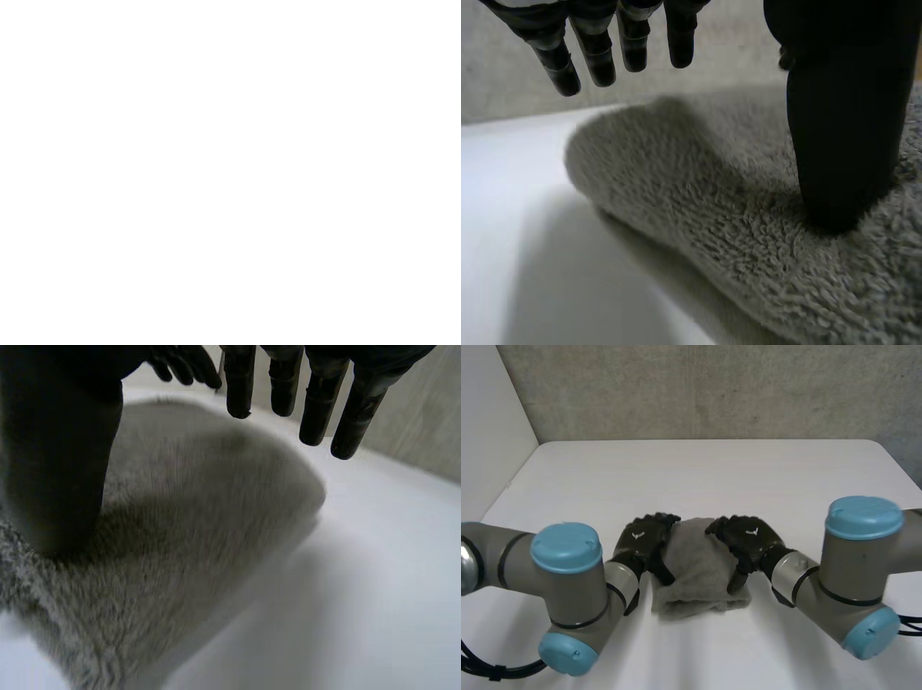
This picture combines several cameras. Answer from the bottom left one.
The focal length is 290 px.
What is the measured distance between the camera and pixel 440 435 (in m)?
0.534

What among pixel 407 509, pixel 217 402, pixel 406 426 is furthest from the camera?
pixel 217 402

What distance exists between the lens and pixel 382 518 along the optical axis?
36.9 cm

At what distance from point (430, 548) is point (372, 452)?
1.113 ft

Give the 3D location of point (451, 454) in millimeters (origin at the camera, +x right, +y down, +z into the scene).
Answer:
(421, -114, 529)

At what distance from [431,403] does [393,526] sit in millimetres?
339

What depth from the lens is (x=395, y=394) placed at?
1.876 feet

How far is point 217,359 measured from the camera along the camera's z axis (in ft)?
2.806

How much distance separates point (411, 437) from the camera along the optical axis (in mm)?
569

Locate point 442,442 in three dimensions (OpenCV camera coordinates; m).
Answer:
(0.408, -0.139, 0.534)

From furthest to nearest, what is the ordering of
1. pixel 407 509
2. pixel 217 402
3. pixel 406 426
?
pixel 217 402 → pixel 406 426 → pixel 407 509

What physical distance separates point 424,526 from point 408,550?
0.076m

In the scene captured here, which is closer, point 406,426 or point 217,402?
point 406,426

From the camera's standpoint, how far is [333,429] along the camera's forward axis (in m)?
0.672

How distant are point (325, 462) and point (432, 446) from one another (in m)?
0.234

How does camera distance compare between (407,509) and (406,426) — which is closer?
(407,509)

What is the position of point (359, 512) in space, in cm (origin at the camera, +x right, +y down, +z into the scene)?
(17.4, -0.4, 37.4)

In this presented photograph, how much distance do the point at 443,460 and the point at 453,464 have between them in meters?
0.018

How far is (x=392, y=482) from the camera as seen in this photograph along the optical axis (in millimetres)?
479

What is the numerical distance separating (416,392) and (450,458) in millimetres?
143

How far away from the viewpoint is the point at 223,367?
0.882 meters

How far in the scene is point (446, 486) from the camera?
511 mm
